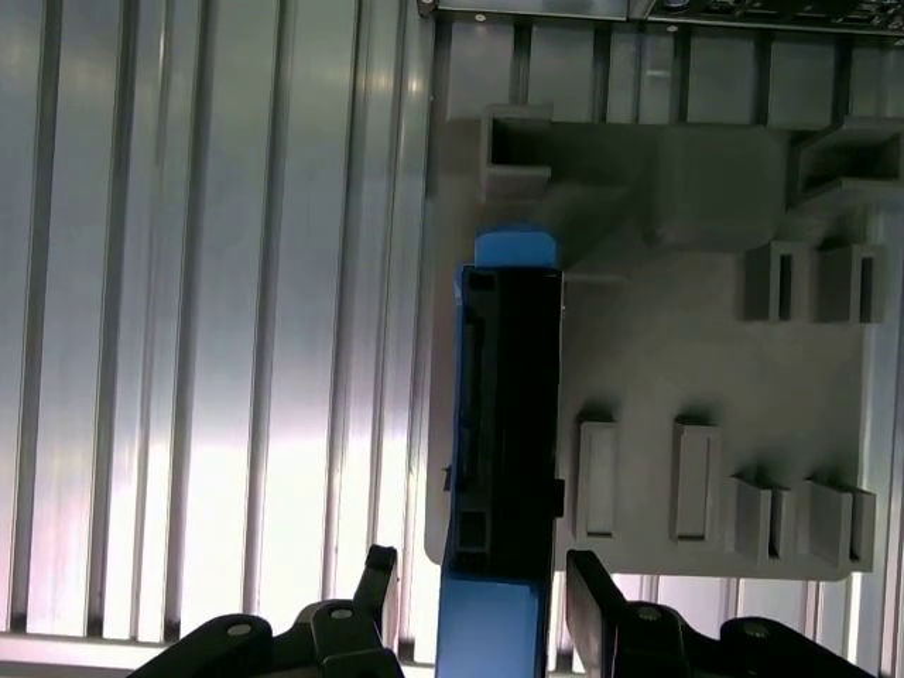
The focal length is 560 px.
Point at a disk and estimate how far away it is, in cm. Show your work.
Pixel: (509, 397)
Opposite edges: (451, 452), (554, 457)
Size in the image = sqrt((554 - 451)**2 + (457 - 452)**2) = 103 px
Real size ~ 2.3 cm
Depth = focal length * real size / size in the image = 560 * 2.3 / 103 = 12.5 cm
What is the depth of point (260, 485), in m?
0.280
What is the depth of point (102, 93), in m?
0.280
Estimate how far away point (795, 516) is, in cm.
26.3
